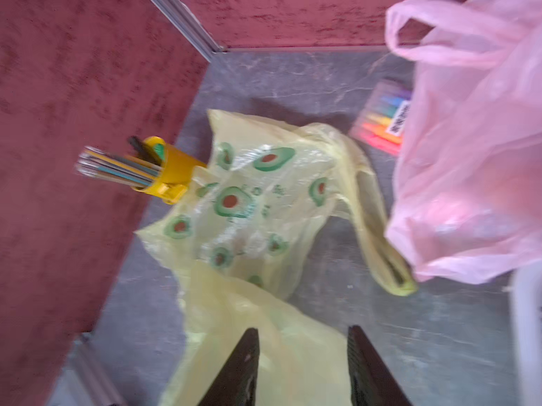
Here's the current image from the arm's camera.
Which way, up or down in the wrist camera picture, should the jaws move so they point straight at the bag at [518, 160]? Answer: up
The bag at [518, 160] — how far ahead of the fingertips along the approach axis? In millimeters, please. Just the number. Answer: 107
Please say if the bag at [518, 160] is on the left or right of the tool. Answer: right
